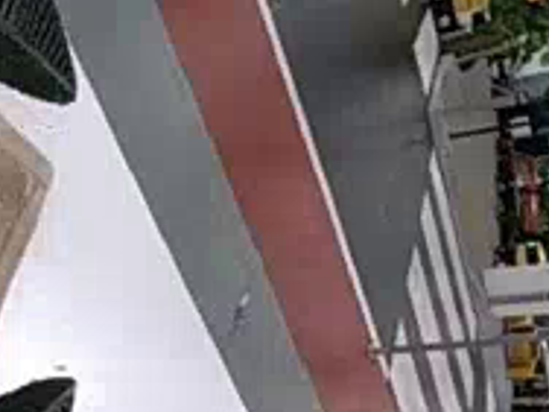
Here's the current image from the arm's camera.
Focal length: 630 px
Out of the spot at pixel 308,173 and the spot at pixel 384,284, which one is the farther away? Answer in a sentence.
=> Of the spot at pixel 308,173 and the spot at pixel 384,284, the camera is farther from the spot at pixel 384,284.
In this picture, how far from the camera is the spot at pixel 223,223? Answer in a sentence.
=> The photo places the spot at pixel 223,223 at a depth of 2.18 meters.
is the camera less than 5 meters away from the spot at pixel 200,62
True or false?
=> True.
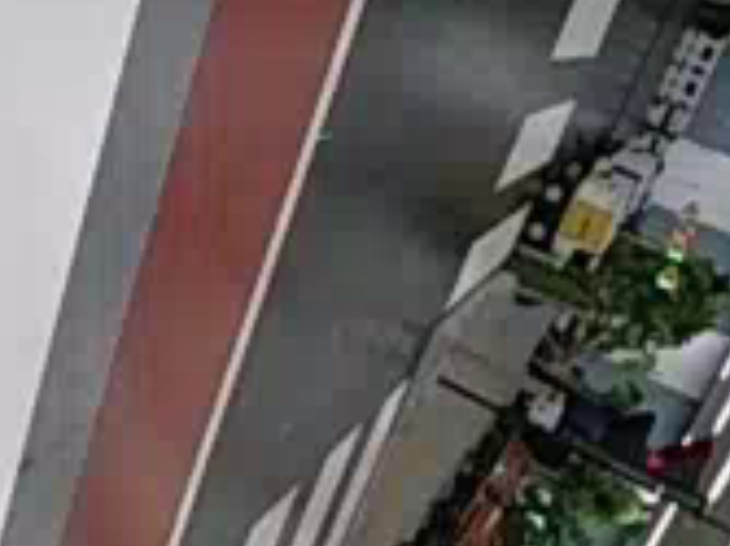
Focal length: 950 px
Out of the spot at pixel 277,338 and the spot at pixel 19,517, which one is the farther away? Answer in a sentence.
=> Of the spot at pixel 277,338 and the spot at pixel 19,517, the camera is farther from the spot at pixel 277,338.
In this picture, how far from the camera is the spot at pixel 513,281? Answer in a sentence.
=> The photo places the spot at pixel 513,281 at a depth of 9.01 meters.
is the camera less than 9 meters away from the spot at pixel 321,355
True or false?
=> True.
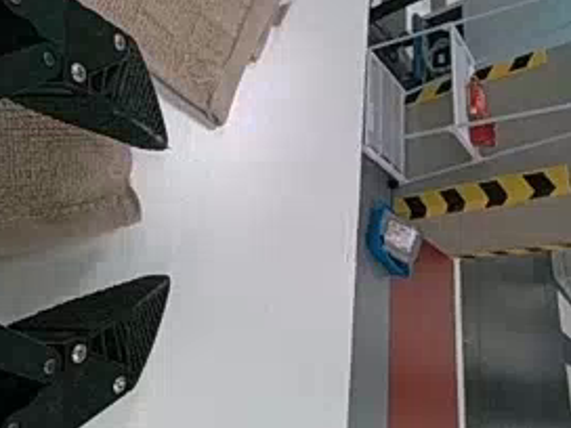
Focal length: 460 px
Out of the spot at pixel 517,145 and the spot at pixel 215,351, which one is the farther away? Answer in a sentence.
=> Of the spot at pixel 517,145 and the spot at pixel 215,351, the camera is farther from the spot at pixel 517,145.
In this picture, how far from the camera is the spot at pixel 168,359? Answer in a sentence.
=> The photo places the spot at pixel 168,359 at a depth of 0.24 meters.
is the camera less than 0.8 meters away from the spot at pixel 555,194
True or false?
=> False.
